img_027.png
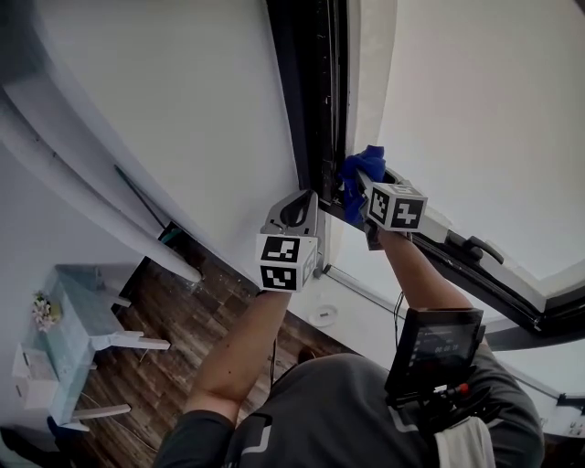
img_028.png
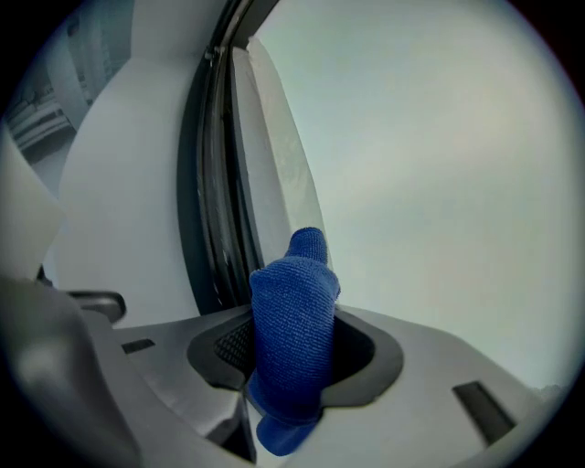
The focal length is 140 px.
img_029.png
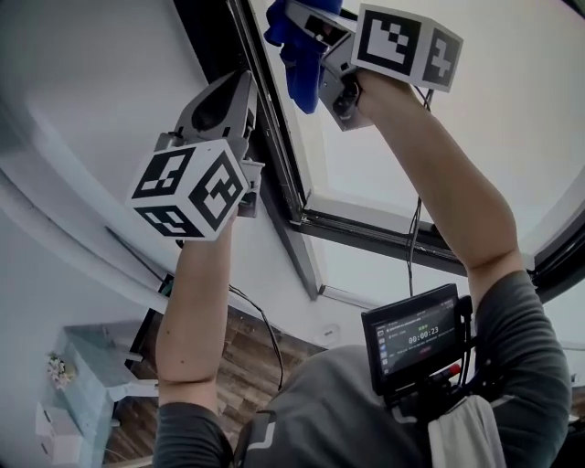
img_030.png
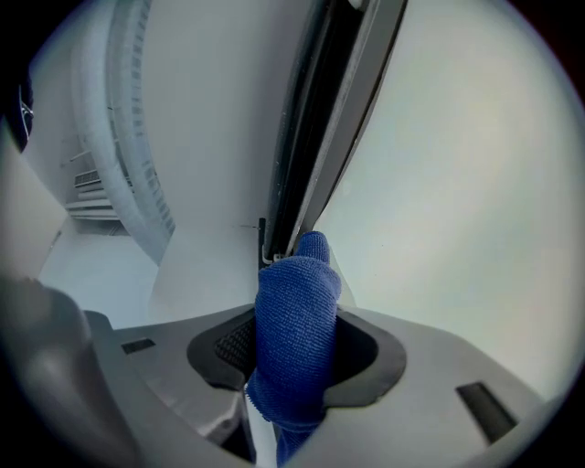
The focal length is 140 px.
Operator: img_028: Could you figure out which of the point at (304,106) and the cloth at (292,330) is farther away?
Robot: point at (304,106)
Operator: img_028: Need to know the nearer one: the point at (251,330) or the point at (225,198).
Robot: point at (251,330)
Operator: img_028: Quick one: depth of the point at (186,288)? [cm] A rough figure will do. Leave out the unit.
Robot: 17
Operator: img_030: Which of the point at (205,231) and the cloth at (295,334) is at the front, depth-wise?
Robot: cloth at (295,334)
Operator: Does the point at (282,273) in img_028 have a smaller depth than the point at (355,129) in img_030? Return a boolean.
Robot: true
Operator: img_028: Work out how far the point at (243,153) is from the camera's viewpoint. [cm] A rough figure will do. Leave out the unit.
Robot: 16
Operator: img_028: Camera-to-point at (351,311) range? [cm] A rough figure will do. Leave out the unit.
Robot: 8
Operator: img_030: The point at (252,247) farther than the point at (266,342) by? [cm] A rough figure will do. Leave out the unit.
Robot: 30
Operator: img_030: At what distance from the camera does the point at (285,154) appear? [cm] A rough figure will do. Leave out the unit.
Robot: 14
